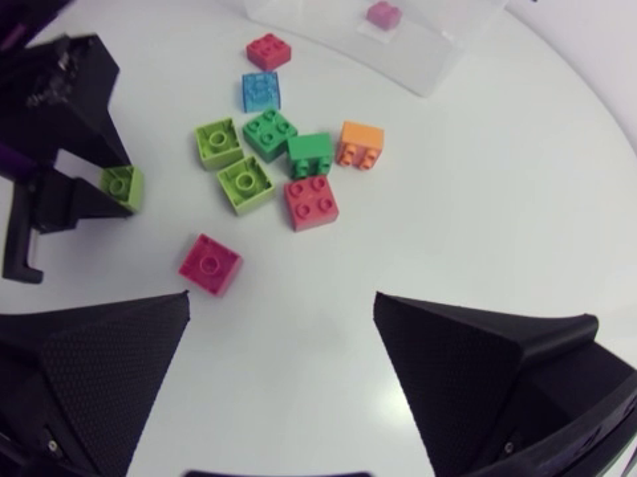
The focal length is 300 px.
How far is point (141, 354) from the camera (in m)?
0.069
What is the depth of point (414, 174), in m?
0.237
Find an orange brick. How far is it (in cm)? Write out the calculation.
Location: (360, 143)
Opposite edges: (340, 142), (381, 150)
Size in pixels = √((381 − 340)² + (150 − 142)²) = 42 px
True size ≈ 3.1 cm
Distance = focal length × true size / size in pixels = 300 × 3.1 / 42 = 22.1 cm
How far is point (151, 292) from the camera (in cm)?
20.8
